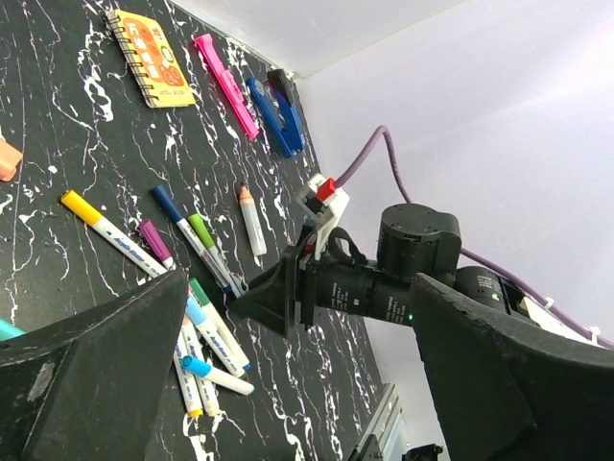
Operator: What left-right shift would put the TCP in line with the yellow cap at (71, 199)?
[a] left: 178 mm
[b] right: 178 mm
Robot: a
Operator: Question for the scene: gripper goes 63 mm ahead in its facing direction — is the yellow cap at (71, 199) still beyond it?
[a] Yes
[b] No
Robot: a
